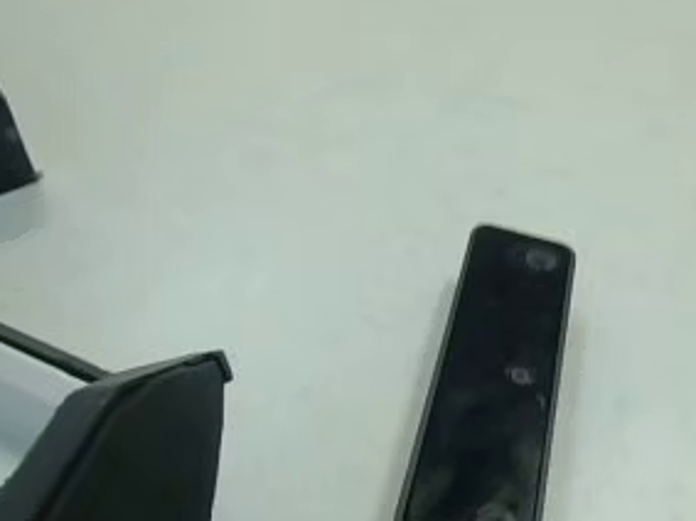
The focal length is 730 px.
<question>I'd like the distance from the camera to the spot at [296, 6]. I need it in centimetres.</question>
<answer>28.2</answer>
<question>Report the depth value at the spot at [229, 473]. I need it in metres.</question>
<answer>0.154</answer>
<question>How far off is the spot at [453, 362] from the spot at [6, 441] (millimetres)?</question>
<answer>83</answer>
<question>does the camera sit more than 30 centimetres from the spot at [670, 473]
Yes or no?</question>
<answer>No</answer>
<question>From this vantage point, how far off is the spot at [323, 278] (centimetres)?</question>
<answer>19.3</answer>
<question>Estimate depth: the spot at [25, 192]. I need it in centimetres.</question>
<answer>20.8</answer>
